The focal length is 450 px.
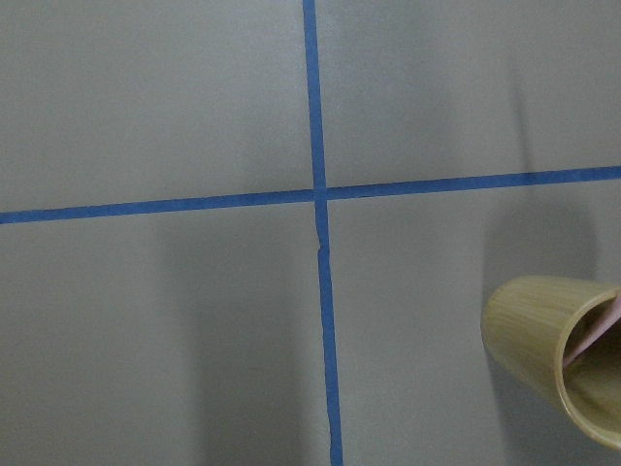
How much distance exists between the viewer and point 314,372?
14.47 inches

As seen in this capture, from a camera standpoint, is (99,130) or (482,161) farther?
(99,130)

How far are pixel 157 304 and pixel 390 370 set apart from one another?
0.20m

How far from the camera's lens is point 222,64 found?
380mm

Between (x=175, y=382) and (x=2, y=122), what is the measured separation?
27.3 cm

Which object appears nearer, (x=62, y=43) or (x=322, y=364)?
(x=322, y=364)

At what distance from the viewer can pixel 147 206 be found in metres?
0.38

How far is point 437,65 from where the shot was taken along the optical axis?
1.199 ft

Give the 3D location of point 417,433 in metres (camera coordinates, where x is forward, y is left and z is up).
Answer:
(0.360, -0.085, -0.162)

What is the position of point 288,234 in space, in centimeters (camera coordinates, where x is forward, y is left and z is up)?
(37.2, 1.9, -0.2)

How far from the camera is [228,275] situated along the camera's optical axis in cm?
37.5

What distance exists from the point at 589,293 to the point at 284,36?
0.966ft

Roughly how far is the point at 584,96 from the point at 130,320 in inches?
16.31

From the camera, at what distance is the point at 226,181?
37.7 cm

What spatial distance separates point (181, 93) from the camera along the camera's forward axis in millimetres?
382

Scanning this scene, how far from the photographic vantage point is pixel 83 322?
38.4cm

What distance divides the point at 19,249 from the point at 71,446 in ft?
0.58

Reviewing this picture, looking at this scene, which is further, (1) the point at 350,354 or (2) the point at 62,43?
(2) the point at 62,43

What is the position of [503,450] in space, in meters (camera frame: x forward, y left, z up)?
(0.354, -0.151, -0.174)

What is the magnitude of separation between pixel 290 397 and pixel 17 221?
28.1cm

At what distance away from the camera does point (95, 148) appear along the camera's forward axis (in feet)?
1.27
